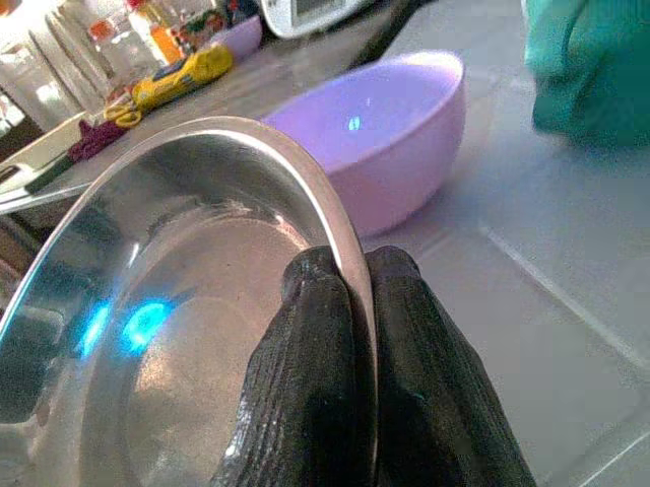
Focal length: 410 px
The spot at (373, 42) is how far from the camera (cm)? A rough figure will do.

Roughly 60 cm.

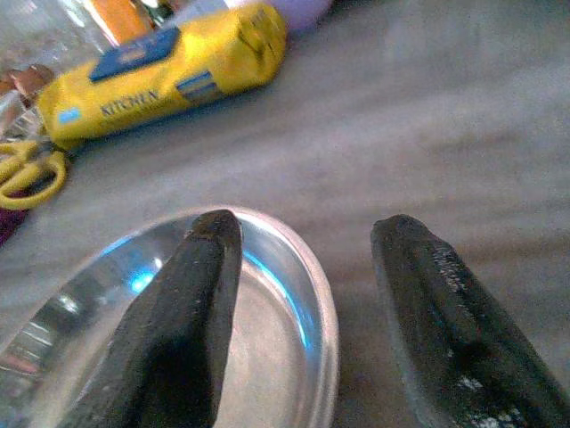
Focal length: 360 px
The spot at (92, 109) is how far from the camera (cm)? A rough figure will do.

Roughly 33 cm.

